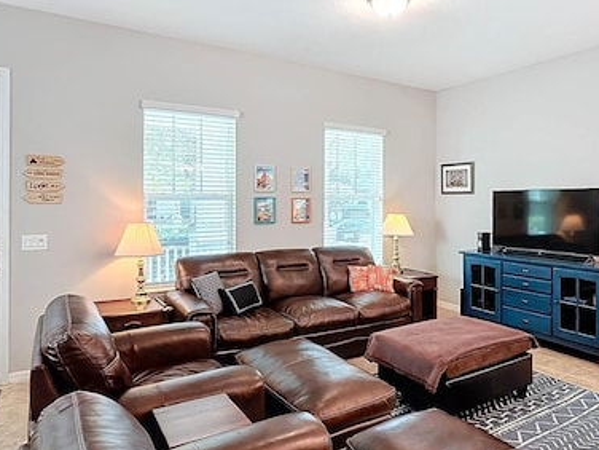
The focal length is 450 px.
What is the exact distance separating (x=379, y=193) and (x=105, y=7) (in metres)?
3.53

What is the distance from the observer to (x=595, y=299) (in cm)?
386

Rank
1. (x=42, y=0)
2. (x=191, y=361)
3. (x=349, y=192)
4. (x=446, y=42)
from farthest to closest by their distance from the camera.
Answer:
1. (x=349, y=192)
2. (x=446, y=42)
3. (x=42, y=0)
4. (x=191, y=361)

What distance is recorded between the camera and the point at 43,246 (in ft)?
12.1

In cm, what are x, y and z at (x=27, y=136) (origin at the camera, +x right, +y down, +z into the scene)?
(-215, -71, 357)

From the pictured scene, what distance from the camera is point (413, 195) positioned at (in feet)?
19.1

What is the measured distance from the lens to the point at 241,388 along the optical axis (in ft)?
7.18

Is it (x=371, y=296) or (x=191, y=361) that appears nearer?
(x=191, y=361)

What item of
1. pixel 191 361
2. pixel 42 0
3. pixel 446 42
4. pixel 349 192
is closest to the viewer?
pixel 191 361

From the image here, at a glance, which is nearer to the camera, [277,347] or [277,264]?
[277,347]

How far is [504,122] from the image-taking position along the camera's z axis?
511cm

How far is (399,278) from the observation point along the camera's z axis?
456cm

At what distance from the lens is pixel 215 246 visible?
4527mm

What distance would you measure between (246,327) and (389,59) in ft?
10.2

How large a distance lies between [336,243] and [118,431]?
4.23 meters

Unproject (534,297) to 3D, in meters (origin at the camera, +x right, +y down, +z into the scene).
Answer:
(2.28, 0.69, 4.32)

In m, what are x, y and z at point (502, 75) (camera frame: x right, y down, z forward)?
(2.38, -1.75, 5.10)

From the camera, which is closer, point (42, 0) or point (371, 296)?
point (42, 0)

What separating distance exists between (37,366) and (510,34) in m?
4.27

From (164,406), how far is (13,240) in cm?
238

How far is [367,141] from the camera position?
5.45 metres

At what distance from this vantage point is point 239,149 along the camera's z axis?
4544mm

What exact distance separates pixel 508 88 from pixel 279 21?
2.91 metres
